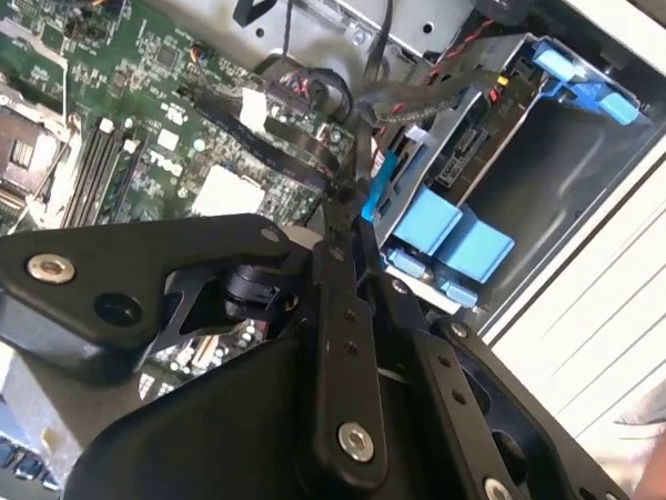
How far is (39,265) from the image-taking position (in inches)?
2.66

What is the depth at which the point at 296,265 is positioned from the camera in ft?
0.378

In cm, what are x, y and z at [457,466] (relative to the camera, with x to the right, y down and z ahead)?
(1.9, 3.3, 6.8)

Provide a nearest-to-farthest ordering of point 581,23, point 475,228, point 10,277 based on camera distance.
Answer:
point 10,277
point 581,23
point 475,228

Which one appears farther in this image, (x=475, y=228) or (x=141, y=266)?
(x=475, y=228)

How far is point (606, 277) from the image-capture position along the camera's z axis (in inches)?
15.25

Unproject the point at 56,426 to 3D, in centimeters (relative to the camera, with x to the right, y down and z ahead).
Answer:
(-3.9, 2.5, 6.1)

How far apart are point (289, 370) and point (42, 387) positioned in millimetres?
39

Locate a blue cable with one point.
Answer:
(376, 185)

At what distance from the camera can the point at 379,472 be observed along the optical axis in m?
0.062

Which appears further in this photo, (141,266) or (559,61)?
(559,61)

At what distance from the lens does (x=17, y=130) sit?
12.69 inches

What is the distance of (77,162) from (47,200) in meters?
0.045

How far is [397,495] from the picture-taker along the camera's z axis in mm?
66

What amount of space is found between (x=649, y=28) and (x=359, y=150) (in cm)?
12.0

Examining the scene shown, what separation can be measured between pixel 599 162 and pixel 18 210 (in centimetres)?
40.8

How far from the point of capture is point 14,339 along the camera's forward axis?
2.52 inches

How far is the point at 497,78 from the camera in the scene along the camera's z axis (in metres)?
0.176
